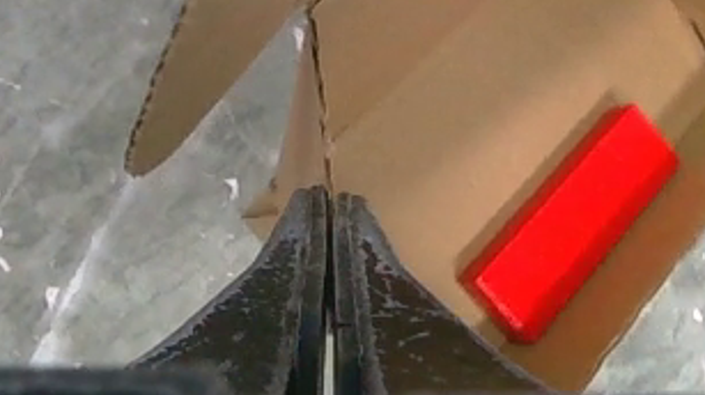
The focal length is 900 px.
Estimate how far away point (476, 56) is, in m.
0.305
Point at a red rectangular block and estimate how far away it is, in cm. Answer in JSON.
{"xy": [570, 221], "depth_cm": 29.3}
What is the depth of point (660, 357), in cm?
31.3
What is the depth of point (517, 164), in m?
0.304
